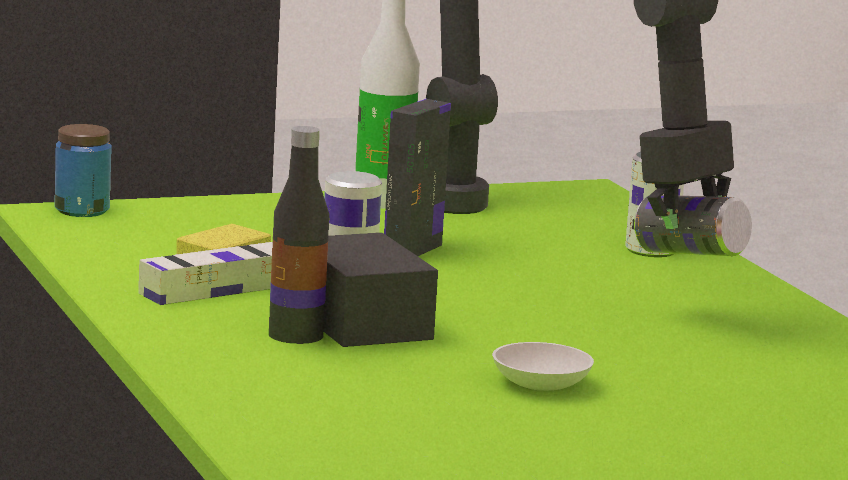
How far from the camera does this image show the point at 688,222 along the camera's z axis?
115.27 inches

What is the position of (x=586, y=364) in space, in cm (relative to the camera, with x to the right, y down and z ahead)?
(17.1, 13.1, 275.1)

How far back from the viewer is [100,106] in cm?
430.3

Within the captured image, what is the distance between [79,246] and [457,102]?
534mm

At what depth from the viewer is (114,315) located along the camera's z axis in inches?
113.75

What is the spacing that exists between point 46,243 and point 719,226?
2.686 feet

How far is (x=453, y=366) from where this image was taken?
2786 millimetres

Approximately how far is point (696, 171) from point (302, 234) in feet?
1.492

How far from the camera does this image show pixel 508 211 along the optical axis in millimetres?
3420

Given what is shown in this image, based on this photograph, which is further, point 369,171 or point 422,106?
point 369,171

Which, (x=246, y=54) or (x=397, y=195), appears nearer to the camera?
(x=397, y=195)

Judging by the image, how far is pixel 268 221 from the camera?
130.06 inches

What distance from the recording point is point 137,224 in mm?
3254

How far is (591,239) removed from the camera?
3.311m

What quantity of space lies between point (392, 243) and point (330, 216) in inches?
5.01

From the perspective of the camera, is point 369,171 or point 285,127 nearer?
point 369,171

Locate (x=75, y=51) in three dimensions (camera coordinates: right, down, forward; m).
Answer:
(-0.567, -0.306, 4.262)
